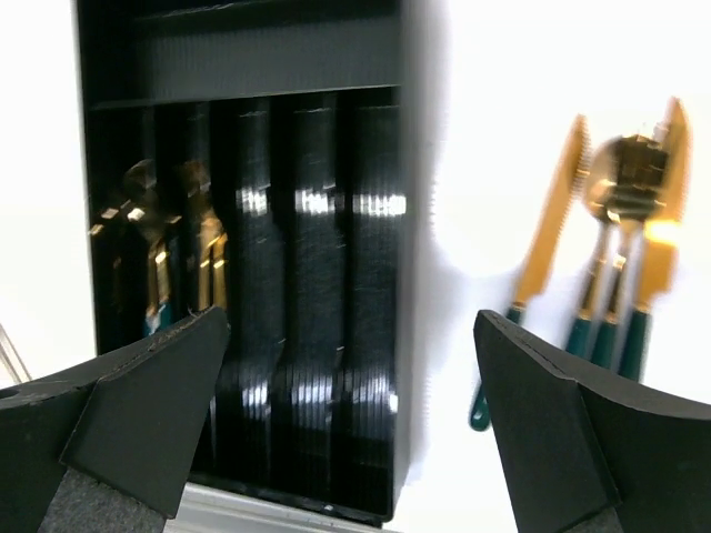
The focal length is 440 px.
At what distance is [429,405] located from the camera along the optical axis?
288mm

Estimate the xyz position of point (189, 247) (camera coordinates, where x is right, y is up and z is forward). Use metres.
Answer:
(-0.130, 0.012, 0.322)

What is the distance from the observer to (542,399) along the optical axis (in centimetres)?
9.3

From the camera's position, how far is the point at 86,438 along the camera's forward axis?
0.077m

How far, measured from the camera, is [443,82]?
10.31 inches

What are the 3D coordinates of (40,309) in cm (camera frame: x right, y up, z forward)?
(-28.7, -4.1, 38.1)

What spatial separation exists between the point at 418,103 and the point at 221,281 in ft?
0.592

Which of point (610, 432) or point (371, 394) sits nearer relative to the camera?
point (610, 432)

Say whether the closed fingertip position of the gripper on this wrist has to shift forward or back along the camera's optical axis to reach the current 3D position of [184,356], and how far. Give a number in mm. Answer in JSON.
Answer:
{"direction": "back", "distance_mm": 32}

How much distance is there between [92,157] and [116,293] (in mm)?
99

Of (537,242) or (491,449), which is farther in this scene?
(491,449)

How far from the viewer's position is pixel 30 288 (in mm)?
381

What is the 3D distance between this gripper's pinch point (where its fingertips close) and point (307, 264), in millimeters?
151

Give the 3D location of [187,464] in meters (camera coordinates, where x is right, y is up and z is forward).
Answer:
(-0.049, -0.056, 0.120)

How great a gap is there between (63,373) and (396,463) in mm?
204

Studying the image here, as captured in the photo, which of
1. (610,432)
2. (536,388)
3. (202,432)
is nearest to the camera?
(610,432)

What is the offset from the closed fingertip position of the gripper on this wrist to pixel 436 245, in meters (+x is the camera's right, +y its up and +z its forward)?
(0.051, 0.030, 0.126)

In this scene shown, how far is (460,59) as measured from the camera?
0.258 meters

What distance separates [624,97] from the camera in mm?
235

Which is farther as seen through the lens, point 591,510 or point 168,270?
point 168,270

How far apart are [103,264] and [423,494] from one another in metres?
0.276

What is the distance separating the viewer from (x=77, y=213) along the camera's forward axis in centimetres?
35.6

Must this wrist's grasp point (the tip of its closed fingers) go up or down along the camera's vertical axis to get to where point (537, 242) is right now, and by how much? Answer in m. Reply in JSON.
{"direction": "up", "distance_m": 0.031}

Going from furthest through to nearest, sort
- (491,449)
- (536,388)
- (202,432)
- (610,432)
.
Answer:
1. (202,432)
2. (491,449)
3. (536,388)
4. (610,432)

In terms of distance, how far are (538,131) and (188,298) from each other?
265 mm

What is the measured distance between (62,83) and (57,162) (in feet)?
0.206

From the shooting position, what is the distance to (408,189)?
27.6 cm
